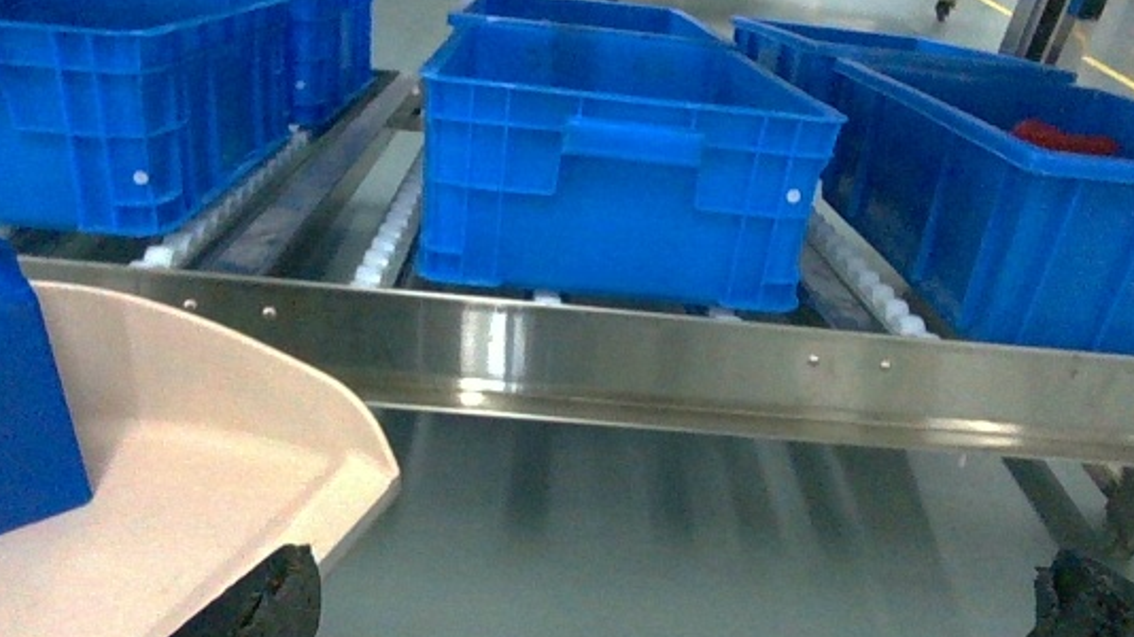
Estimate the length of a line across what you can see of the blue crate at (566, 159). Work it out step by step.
Actual size: about 29.4 cm
Edge pixels: (425, 147), (816, 182)
Apparent size = sqrt((816 - 425)^2 + (182 - 147)^2) = 393 px
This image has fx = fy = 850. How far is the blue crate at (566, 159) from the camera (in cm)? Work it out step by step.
Distance = focal length * actual size / apparent size = 850 * 29.4 / 393 = 63.6 cm
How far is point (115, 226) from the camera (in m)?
0.689
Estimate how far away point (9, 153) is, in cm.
66.1
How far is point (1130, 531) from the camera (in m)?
1.010
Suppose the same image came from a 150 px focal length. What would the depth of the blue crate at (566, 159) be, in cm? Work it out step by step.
Distance = focal length * actual size / apparent size = 150 * 29.4 / 393 = 11.2 cm
